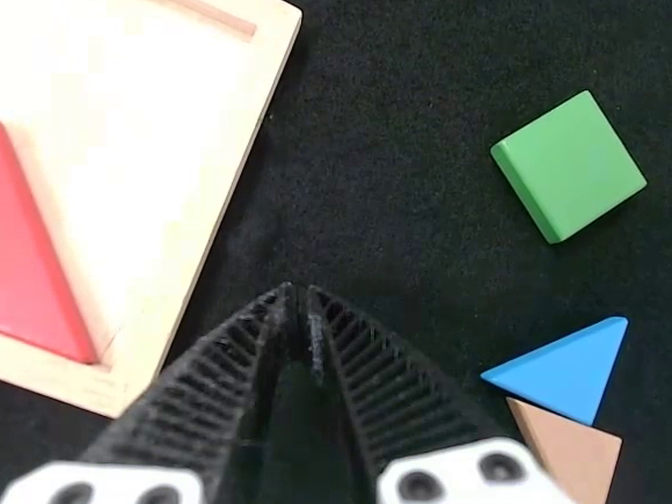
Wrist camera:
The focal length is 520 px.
1. 2 cm wide hole, the green square at (568, 165) pass or not
True or false?
False.
2. Estimate depth: the blue triangle at (562, 375). Report lengths in centimeters. Number only.
15
3. Can you see whether the red triangle at (27, 304) or the green square at (568, 165) is farther from the camera?
green square
